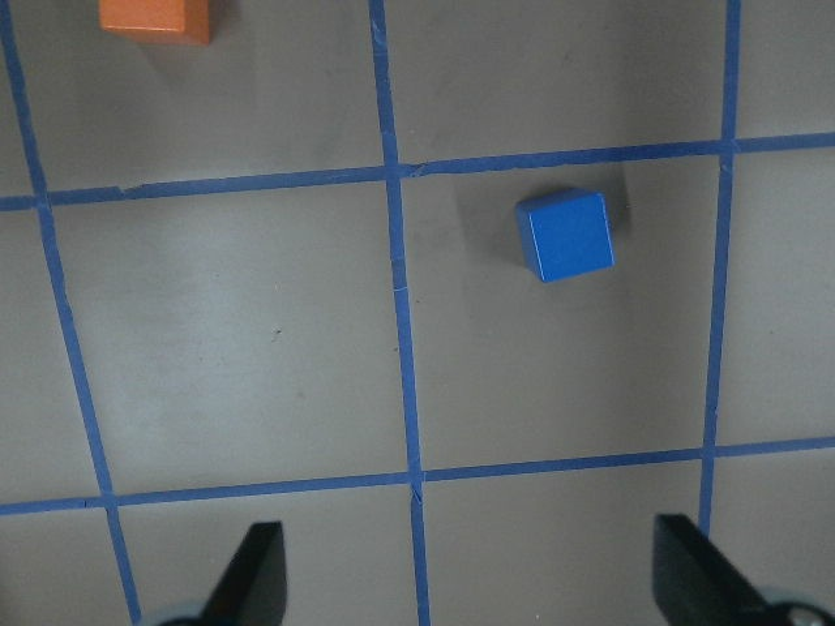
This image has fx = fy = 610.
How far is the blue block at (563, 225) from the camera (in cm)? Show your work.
Actual span ≈ 5.5 cm
Edge pixels: (556, 194), (575, 274)
Apparent span = sqrt((575 - 556)^2 + (274 - 194)^2) = 82 px
Distance from the camera = focal length * actual span / apparent span = 610 * 5.5 / 82 = 40.9 cm
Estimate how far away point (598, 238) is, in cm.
39.1
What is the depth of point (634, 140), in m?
0.425
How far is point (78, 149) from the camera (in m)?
0.415
